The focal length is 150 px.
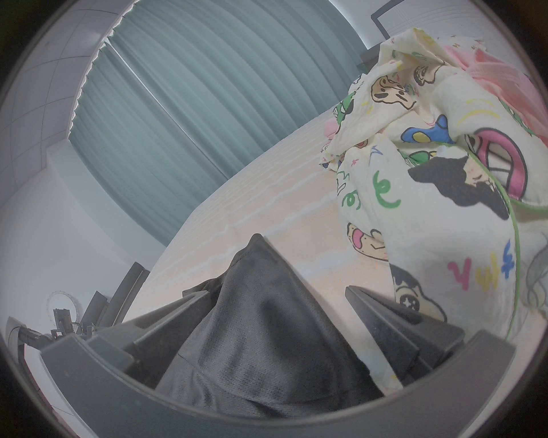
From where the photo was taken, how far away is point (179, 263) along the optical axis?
370mm

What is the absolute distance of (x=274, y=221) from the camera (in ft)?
0.674

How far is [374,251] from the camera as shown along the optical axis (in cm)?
8.1

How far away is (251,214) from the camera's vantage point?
27.5 cm

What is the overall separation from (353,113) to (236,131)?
1310 mm

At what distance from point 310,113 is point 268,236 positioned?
51.11 inches

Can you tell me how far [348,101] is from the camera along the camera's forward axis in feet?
0.391

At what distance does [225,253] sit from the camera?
0.758ft

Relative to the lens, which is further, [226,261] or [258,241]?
[226,261]

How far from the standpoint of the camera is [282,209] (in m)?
0.212

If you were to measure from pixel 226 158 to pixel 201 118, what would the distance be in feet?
1.410

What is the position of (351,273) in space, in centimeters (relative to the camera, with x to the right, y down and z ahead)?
(5.3, 3.7, 9.1)

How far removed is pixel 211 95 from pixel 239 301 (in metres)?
1.462

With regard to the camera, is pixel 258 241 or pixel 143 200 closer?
pixel 258 241

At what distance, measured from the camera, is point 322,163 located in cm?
21.9

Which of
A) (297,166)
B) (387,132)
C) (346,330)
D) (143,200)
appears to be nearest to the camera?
(346,330)

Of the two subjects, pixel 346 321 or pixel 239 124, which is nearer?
pixel 346 321

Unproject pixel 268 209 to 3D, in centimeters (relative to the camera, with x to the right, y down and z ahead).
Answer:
(-0.9, -1.5, 24.3)

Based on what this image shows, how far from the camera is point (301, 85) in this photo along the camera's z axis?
3.044ft

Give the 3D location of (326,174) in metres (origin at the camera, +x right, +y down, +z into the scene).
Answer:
(0.077, -0.064, 0.203)

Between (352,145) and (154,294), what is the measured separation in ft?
1.849

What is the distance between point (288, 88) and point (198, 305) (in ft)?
4.614

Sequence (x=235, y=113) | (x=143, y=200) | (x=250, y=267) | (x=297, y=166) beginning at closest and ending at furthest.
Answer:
(x=250, y=267) < (x=297, y=166) < (x=235, y=113) < (x=143, y=200)
